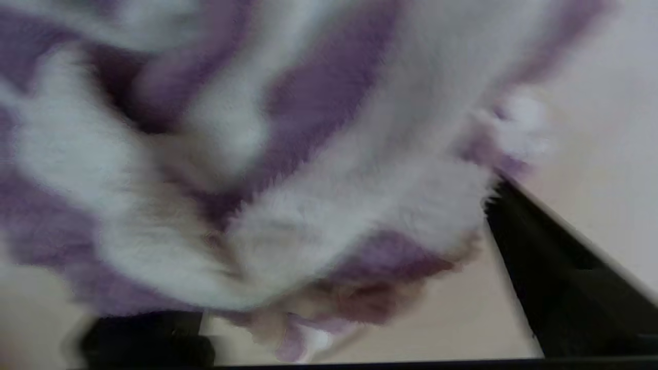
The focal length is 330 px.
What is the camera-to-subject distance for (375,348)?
0.603 ft

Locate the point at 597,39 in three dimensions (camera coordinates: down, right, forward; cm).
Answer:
(-5.3, 9.7, 11.9)

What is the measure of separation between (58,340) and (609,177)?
283mm

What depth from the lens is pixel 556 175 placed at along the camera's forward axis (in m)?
0.141

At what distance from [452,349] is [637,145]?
0.437ft

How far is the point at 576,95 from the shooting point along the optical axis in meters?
0.127

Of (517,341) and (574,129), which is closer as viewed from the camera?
(574,129)

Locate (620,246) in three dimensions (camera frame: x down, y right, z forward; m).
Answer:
(0.029, 0.138, 0.157)

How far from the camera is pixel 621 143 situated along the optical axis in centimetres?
13.5

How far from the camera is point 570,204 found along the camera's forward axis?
147mm

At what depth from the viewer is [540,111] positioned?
12.7 cm

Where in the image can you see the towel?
(308, 154)

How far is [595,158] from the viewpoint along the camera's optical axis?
0.453 ft

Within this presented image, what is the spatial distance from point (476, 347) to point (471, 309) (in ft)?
0.097

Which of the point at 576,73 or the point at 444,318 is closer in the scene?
the point at 576,73

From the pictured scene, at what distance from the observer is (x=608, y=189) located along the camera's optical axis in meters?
0.144
